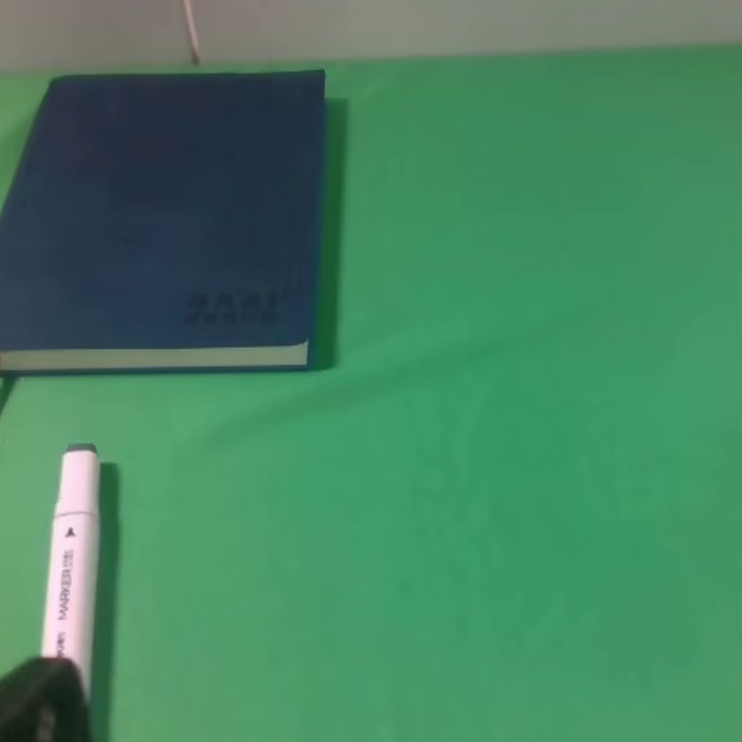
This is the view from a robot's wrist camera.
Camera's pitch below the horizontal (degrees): 47 degrees
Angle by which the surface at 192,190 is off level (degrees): 1 degree
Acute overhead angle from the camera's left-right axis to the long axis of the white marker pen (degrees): 85 degrees
